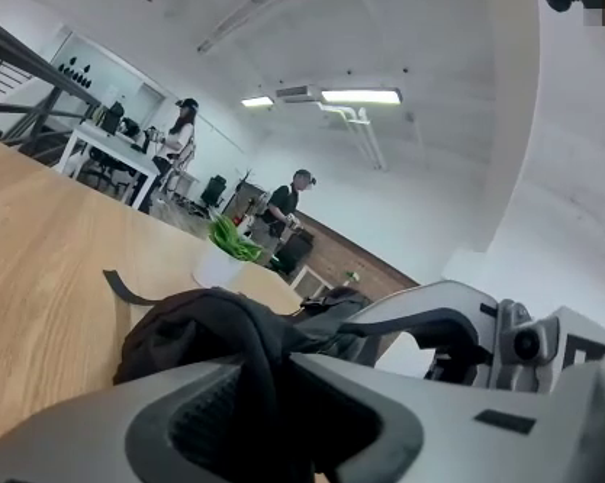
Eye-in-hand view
Is the spot at [158, 260] farther from the camera than the spot at [347, 84], or is it the other way around?
The spot at [347, 84]
Please report the distance between the lens and the spot at [137, 251]. In feet, please.
1.2ft
is the spot at [424, 276] behind the spot at [158, 277] depth-wise
Reply YES or NO.
YES
